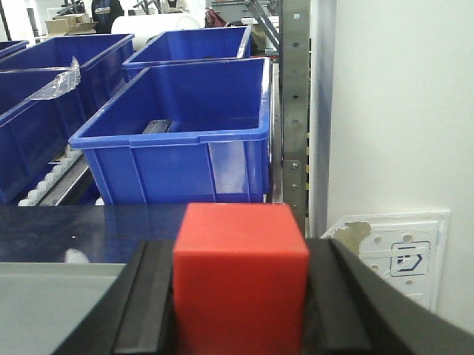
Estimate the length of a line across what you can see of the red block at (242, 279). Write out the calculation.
Real size ≈ 3.1 cm
Endpoints: (173, 279), (306, 279)
Apparent size = 306 − 173 = 133 px
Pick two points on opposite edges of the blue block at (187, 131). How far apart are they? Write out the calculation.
Real size ≈ 34.2 cm
Endpoints: (75, 133), (269, 130)
Apparent size = √((269 − 75)² + (133 − 130)²) = 194 px
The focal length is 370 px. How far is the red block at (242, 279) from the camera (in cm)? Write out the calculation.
Distance = focal length × real size ÷ apparent size = 370 × 3.1 ÷ 133 = 8.6 cm
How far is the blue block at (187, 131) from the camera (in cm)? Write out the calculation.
Distance = focal length × real size ÷ apparent size = 370 × 34.2 ÷ 194 = 65.2 cm
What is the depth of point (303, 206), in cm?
74.1
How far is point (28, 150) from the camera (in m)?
0.835
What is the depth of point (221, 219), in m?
0.095
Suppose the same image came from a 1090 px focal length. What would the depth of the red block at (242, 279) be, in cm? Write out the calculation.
Distance = focal length × real size ÷ apparent size = 1090 × 3.1 ÷ 133 = 25.4 cm
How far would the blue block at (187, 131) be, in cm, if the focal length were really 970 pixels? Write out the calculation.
Distance = focal length × real size ÷ apparent size = 970 × 34.2 ÷ 194 = 171.0 cm
